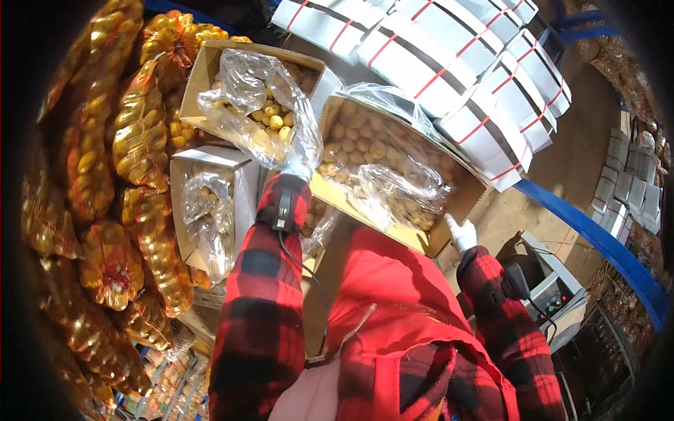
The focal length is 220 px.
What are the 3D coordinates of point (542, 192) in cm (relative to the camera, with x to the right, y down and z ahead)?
(77.1, -12.3, 59.5)

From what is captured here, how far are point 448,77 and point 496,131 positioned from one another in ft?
0.871

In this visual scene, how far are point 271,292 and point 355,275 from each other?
33.1cm

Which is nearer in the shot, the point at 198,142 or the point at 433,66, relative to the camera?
the point at 433,66

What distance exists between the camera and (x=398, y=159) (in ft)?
1.784

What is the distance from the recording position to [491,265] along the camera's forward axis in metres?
0.339

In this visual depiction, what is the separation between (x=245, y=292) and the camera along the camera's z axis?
10.10 inches

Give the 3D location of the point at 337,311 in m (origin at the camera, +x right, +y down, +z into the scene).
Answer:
(-0.026, 0.207, 0.475)

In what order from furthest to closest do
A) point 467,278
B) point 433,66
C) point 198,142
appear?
point 198,142 → point 433,66 → point 467,278

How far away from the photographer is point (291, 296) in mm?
288

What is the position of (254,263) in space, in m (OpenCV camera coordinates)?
(-0.142, 0.061, 0.298)

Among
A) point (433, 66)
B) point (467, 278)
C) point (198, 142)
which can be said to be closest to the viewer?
point (467, 278)

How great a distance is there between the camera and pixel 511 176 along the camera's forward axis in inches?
27.72

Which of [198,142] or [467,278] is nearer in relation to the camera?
[467,278]

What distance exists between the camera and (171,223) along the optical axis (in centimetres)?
55.6

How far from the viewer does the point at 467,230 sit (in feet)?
1.459

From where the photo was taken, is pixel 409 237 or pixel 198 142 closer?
pixel 409 237

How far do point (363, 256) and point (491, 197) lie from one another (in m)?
1.041

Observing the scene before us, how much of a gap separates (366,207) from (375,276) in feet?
0.602

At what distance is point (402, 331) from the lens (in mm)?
236

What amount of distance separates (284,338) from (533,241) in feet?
4.882

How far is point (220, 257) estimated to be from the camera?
0.622 meters

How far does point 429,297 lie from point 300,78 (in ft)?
2.172
